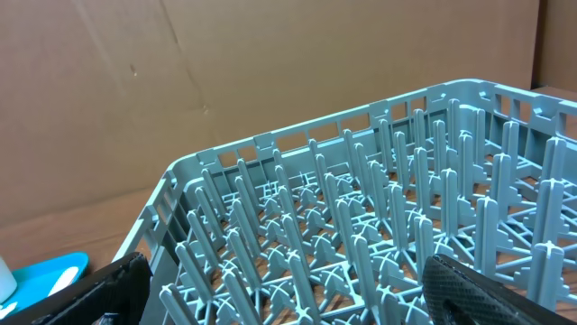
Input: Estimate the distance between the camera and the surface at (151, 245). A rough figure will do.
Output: ~32 centimeters
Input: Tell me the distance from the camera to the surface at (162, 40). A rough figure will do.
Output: ~53 centimeters
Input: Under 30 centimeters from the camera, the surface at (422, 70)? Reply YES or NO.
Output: NO
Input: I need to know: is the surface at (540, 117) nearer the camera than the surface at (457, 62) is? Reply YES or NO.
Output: YES
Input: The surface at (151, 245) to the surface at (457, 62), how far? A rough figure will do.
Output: ~61 centimeters
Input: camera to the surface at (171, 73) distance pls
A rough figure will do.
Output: ~55 centimeters
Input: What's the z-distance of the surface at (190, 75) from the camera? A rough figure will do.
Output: ~55 centimeters
